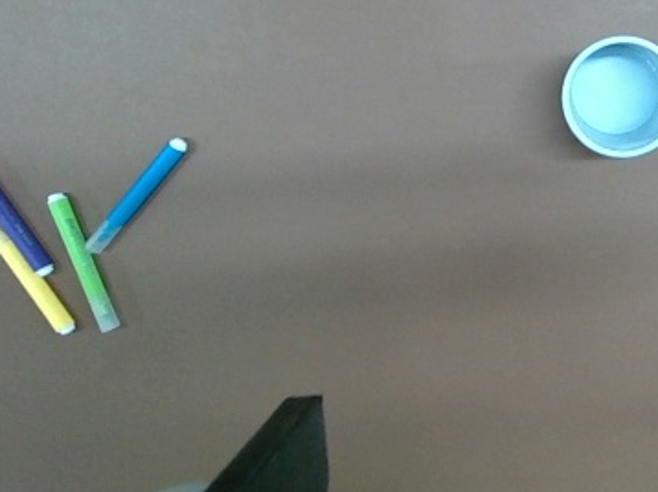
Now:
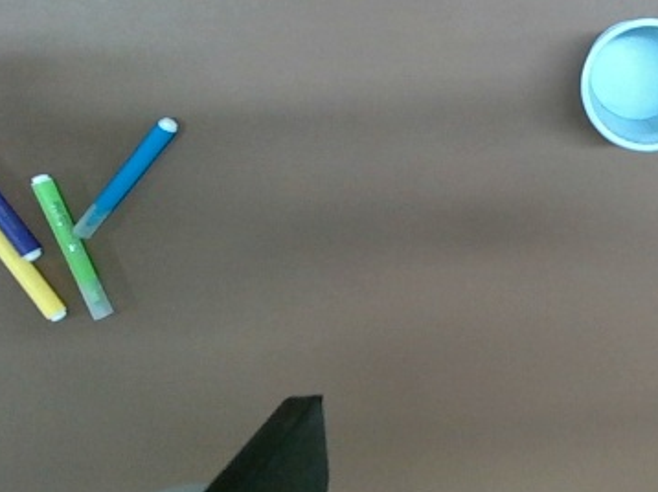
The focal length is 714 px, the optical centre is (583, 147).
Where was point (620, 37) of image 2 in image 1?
[598, 55]
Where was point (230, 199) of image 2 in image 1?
[235, 214]
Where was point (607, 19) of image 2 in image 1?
[586, 40]
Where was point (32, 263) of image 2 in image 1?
[44, 278]
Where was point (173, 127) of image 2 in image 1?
[183, 146]
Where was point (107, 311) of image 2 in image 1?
[114, 324]
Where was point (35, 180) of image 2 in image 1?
[51, 198]
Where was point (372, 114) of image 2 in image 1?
[369, 132]
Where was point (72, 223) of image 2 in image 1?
[84, 239]
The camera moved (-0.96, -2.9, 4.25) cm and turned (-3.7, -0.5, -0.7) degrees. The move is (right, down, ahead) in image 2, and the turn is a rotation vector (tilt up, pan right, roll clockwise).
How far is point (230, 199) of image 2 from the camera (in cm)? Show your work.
Same point in image 1: (235, 214)
Lens distortion: small
With the camera's turn undone = (235, 214) rotated by (3.7, 0.5, 0.7) degrees = (243, 163)
Shift in y = 163 − 199 = -36 px
Pixels from centre = 163 − 147 = 16 px
Depth = (focal length × move down − pixels from centre × move ahead) ÷ shift = (714 × (-2.9) − 16 × 4.25) ÷ (-36) = (-2070.6 − 68) ÷ (-36) = -2138.6 ÷ (-36) = 59.4 cm
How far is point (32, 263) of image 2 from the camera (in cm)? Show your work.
Same point in image 1: (44, 278)
Lens distortion: too large to triangulate
Depth ≈ 61.7 cm
